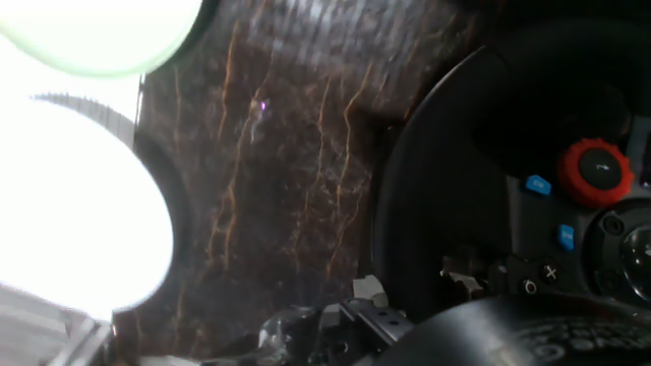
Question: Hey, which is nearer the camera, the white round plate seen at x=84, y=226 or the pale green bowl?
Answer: The pale green bowl, it seems.

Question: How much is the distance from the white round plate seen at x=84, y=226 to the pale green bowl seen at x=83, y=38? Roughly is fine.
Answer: That's roughly 17 centimetres.

